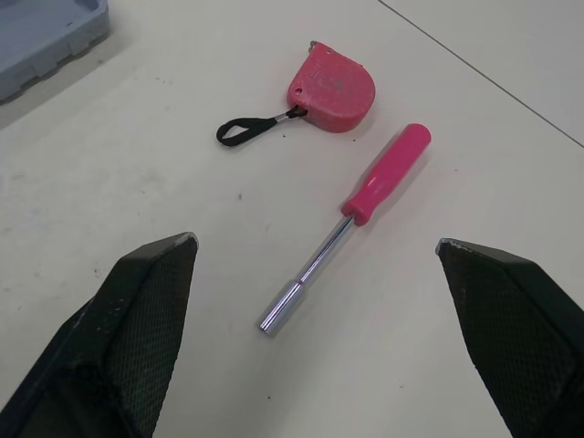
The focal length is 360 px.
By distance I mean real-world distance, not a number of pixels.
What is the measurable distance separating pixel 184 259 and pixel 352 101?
0.198 meters

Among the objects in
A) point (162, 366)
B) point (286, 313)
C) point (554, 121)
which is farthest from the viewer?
point (554, 121)

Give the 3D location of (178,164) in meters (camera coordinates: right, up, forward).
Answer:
(-0.071, 0.036, 0.222)

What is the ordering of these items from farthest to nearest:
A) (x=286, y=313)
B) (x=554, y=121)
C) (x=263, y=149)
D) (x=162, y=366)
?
1. (x=554, y=121)
2. (x=263, y=149)
3. (x=286, y=313)
4. (x=162, y=366)

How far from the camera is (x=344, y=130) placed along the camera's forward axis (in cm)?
25.8

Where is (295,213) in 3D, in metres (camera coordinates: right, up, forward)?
(0.002, 0.006, 0.230)

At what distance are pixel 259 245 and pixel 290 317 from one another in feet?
0.152

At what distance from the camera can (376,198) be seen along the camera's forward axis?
0.229 m

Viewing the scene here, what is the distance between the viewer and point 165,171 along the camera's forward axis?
21.8cm

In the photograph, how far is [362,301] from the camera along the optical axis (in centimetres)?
21.8

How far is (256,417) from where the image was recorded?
181mm

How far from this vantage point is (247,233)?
21.8cm

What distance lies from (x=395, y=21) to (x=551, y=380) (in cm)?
33.6

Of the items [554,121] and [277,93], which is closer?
[277,93]

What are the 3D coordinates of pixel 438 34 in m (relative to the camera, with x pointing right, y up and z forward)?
(0.136, 0.175, 0.327)

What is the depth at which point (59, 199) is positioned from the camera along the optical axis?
0.198m

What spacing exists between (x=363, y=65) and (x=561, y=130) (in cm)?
19.5

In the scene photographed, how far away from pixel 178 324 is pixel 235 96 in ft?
0.655

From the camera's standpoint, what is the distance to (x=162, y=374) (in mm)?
75

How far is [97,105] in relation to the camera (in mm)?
222

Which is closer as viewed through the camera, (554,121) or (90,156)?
(90,156)

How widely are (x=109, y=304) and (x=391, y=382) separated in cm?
18.0

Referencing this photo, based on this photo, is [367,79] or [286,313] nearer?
[286,313]
